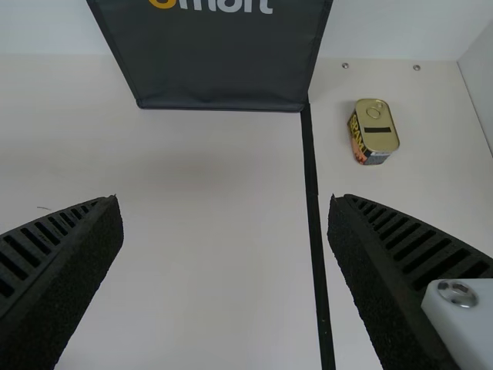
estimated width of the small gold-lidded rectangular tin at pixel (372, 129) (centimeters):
6.5
